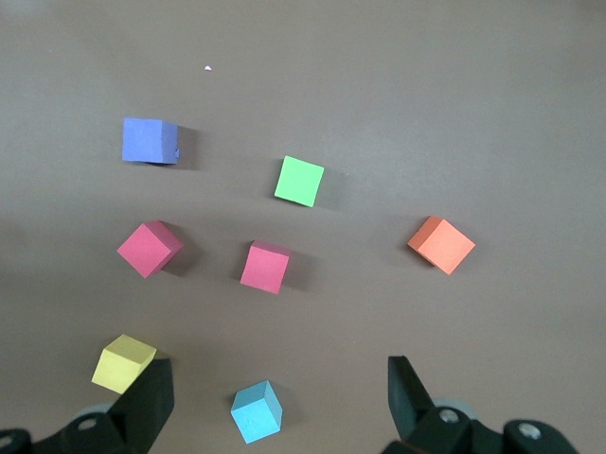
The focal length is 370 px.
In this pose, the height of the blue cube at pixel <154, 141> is 61 mm.
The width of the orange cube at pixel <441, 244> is 75 mm.
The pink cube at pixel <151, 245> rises 60 mm from the table.
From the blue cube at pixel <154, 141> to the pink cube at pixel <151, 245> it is 152 mm.
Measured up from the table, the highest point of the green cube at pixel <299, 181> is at 60 mm.
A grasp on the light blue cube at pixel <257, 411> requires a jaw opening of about 72 mm.
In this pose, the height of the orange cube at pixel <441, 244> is 61 mm.
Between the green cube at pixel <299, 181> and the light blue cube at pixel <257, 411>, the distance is 364 mm.
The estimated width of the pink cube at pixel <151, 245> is 75 mm.
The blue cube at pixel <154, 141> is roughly 79 mm across.
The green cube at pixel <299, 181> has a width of 57 mm.
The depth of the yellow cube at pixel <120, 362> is 560 mm.
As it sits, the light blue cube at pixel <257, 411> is 59 mm tall.
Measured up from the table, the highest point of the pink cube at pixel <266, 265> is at 60 mm.
